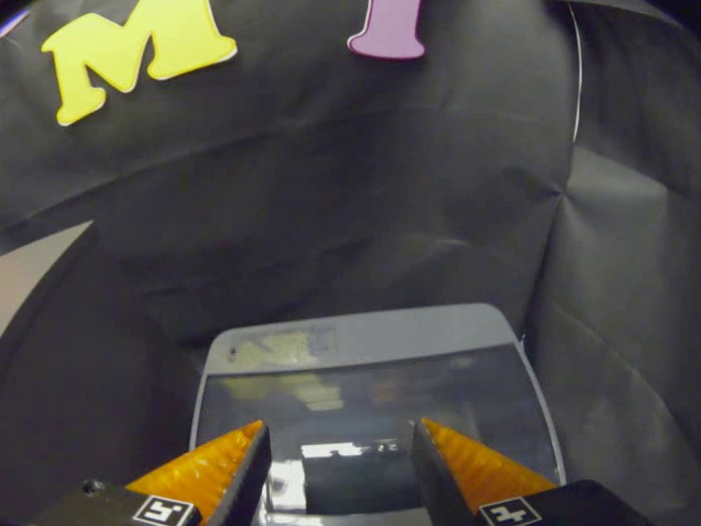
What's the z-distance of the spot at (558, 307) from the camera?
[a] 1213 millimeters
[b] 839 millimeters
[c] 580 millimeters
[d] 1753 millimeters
c
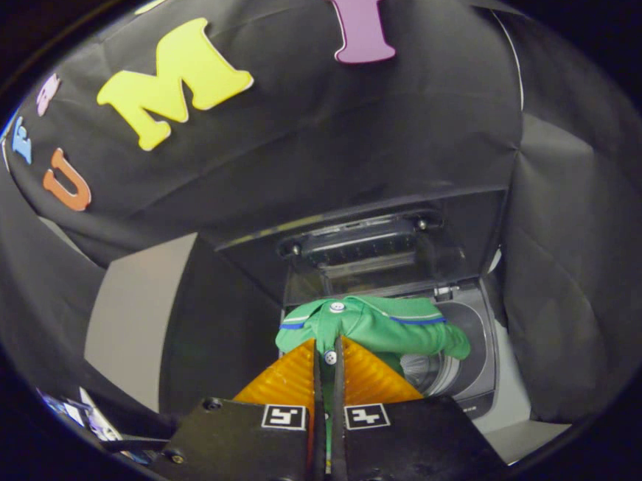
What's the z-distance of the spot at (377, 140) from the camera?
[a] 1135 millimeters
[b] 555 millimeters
b
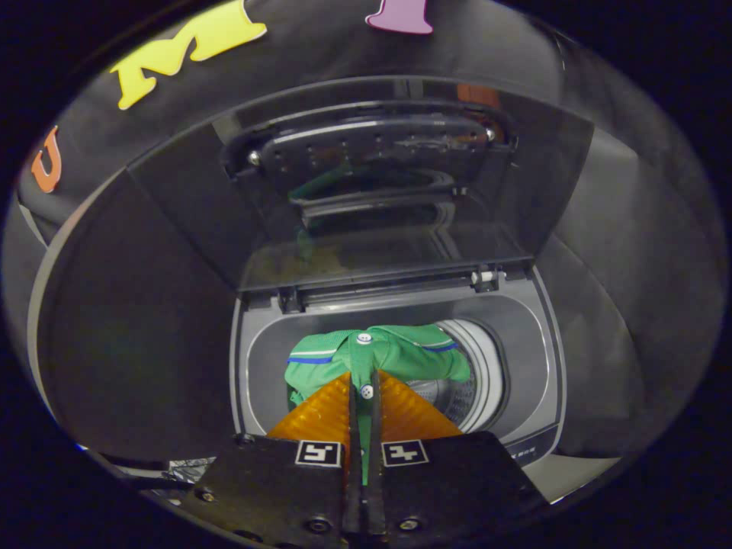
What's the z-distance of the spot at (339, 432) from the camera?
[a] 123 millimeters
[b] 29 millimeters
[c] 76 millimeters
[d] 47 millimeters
c
